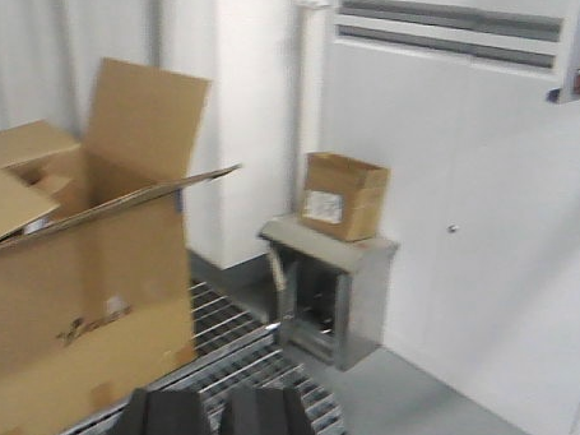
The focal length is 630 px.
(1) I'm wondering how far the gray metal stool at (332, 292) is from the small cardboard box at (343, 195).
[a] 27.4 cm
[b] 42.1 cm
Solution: a
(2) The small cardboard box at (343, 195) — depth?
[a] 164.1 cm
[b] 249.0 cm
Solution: a
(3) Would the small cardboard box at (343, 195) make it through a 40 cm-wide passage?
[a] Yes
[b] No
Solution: a
